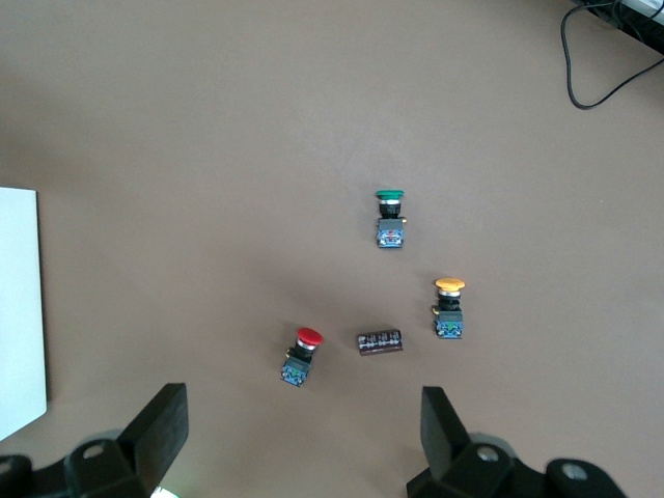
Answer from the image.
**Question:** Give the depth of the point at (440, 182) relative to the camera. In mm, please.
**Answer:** Approx. 561 mm.

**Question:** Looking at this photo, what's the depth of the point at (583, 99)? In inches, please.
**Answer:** Approx. 21.1 in.

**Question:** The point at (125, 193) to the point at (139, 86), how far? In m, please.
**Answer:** Approx. 0.157 m.

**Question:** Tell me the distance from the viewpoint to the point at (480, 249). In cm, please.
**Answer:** Approx. 56.5 cm.

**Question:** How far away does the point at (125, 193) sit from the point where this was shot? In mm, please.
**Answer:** Approx. 598 mm.

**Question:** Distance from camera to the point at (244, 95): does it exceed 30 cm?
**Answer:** Yes.

